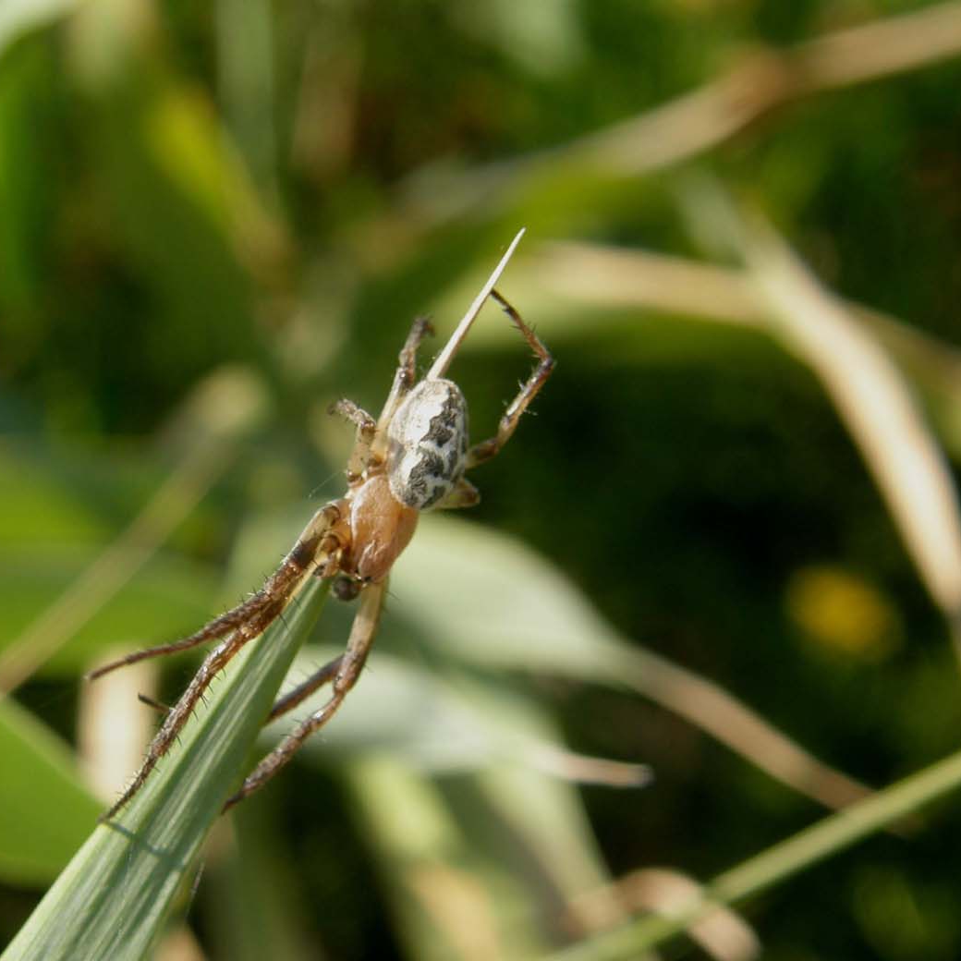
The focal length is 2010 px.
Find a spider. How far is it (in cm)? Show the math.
Location: (356, 530)
Edges: (110, 820), (520, 232)
Size in pixels = √((520 - 110)² + (820 - 232)²) = 717 px
True size ≈ 2.3 cm
Distance from the camera = focal length × true size / size in pixels = 2010 × 2.3 / 717 = 6.4 cm
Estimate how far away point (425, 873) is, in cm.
7.9
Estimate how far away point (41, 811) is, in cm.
6.0
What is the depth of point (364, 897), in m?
0.091
